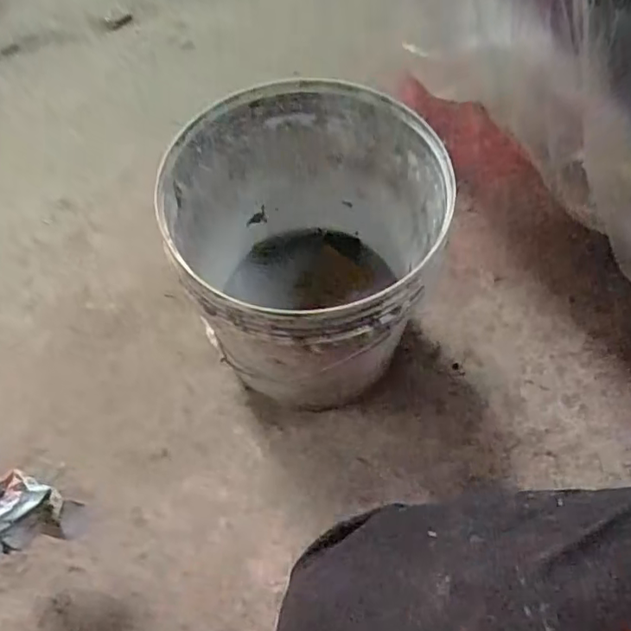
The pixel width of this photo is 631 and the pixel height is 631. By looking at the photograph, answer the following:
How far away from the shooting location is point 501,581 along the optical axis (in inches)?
15.82

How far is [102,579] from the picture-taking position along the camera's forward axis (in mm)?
706

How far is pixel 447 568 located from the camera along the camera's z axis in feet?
1.386

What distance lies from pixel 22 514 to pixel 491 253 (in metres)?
0.757

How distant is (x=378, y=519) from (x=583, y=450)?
0.411 metres

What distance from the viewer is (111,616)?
68.3 centimetres

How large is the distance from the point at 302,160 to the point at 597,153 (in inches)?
13.98

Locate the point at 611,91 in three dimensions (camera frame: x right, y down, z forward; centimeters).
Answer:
(32.4, -24.5, 63.3)

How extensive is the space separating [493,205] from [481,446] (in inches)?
16.49

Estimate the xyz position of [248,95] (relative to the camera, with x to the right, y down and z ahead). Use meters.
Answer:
(-0.079, -0.259, 0.681)

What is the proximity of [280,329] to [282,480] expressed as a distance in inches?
11.40

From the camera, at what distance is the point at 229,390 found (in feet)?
2.685

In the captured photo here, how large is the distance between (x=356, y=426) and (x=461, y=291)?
28.4 cm

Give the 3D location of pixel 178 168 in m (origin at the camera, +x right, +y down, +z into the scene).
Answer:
(-0.148, -0.159, 0.626)

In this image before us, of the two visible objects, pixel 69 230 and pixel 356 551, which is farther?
pixel 69 230

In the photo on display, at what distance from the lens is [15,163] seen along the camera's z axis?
3.846ft

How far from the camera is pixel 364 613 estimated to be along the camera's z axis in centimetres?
43.2

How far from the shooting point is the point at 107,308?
92.0 cm

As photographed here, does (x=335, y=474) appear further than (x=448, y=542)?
Yes

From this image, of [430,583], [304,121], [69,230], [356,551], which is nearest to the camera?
[430,583]

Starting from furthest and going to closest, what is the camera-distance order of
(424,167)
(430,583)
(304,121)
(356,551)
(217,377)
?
(217,377), (304,121), (424,167), (356,551), (430,583)

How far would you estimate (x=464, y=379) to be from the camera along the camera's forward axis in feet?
2.744

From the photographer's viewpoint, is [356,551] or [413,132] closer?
[356,551]
